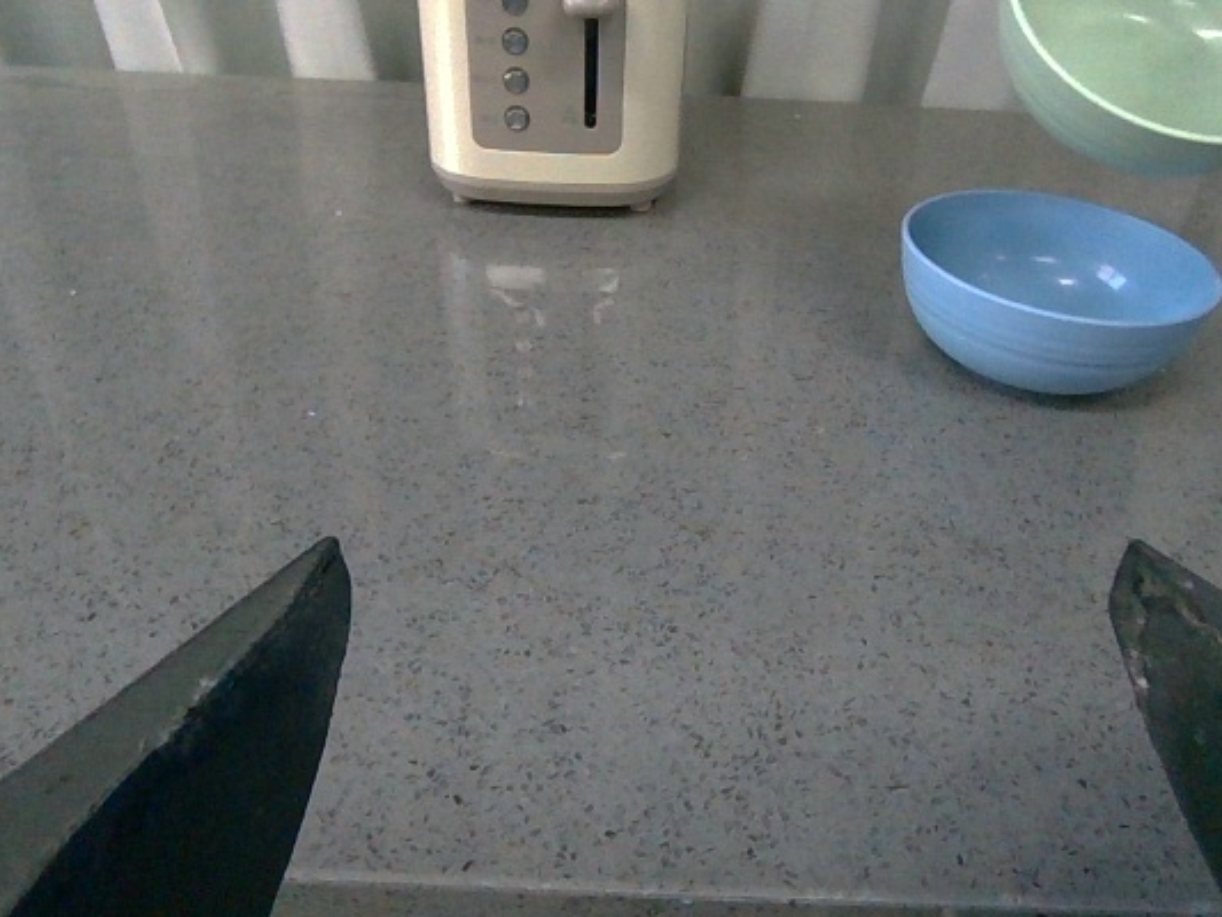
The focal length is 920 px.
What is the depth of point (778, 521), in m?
0.327
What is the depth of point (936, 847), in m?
0.225
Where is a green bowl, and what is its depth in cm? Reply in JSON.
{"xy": [1149, 58], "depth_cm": 40.1}
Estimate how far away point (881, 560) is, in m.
0.311
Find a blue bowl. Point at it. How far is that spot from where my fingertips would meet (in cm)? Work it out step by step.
Where the fingertips would meet: at (716, 573), depth ≈ 10.2 cm
Blue bowl: at (1078, 273), depth ≈ 45.0 cm
Forward = object depth - fingertip depth = 45.0 - 10.2 = 34.8 cm
Right of the fingertips ≈ 21.0 cm
Down from the fingertips ≈ -7.4 cm
Straight-line distance = √(forward² + right² + down²) = √(34.8² + 21.0² + (-7.4)²) = 41.3 cm
